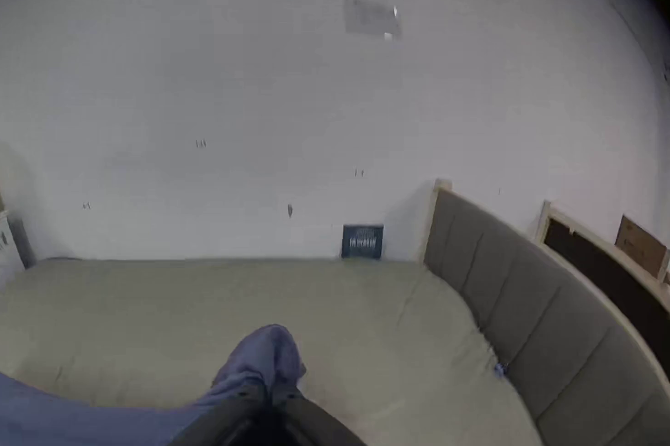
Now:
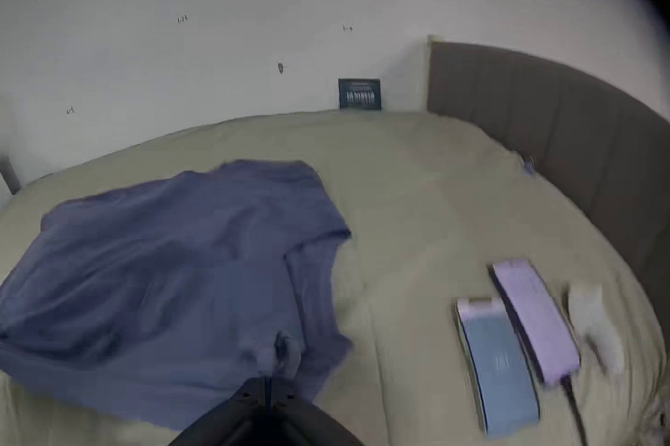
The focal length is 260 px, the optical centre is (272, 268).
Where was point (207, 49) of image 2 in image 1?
[222, 181]
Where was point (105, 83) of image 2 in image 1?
[122, 191]
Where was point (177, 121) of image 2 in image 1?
[187, 245]
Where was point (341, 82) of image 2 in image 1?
[346, 229]
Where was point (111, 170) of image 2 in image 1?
[124, 302]
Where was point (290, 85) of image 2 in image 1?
[297, 228]
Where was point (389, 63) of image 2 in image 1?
[394, 208]
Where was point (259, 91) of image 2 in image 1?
[268, 230]
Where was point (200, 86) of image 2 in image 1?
[213, 218]
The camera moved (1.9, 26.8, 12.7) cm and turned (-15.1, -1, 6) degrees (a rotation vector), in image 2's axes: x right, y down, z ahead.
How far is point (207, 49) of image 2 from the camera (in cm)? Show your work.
Same point in image 1: (222, 181)
Lens distortion: too large to triangulate
Estimated depth ≈ 73.5 cm
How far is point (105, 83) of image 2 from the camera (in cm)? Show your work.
Same point in image 1: (122, 191)
Lens distortion: too large to triangulate
Estimated depth ≈ 77.3 cm
